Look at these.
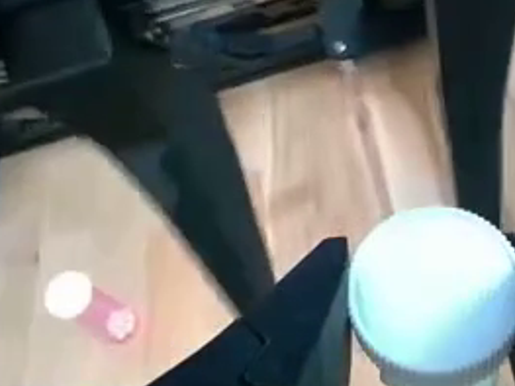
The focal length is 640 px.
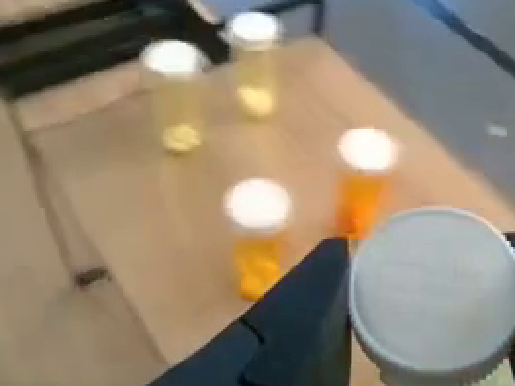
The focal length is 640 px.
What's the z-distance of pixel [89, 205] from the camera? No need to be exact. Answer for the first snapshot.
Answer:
That's 51 cm.
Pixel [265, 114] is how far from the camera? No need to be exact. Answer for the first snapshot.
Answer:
Estimated at 49 cm.
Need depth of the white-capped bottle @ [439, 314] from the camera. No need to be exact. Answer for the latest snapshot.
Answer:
That's 9 cm.
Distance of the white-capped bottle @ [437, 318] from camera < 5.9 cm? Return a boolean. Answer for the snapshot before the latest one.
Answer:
false
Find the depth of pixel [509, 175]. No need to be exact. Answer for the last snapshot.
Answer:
It's roughly 166 cm from the lens.
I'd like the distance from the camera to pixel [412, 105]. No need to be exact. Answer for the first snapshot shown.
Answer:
44 cm or so.
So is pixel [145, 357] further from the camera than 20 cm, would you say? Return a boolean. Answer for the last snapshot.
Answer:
true
